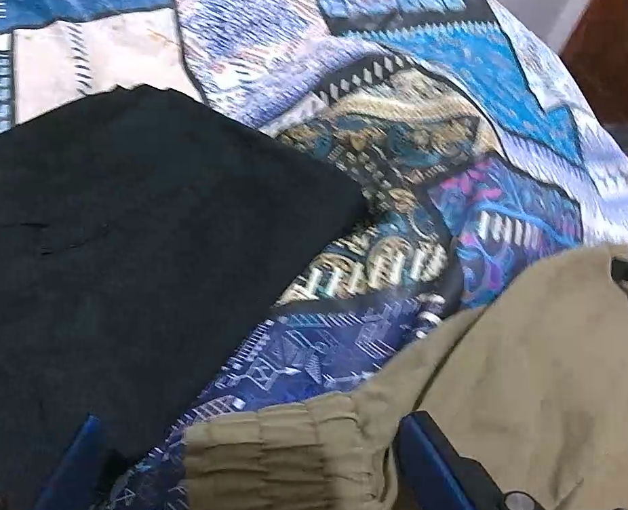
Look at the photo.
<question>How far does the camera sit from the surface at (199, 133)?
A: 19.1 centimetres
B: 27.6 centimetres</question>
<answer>B</answer>
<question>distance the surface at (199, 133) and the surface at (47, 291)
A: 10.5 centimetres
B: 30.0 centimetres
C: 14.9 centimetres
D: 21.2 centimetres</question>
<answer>C</answer>
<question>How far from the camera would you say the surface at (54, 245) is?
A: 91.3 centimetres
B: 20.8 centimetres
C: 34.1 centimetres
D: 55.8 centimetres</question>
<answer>B</answer>
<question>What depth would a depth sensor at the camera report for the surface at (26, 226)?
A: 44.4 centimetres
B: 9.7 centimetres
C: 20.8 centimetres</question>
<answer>C</answer>
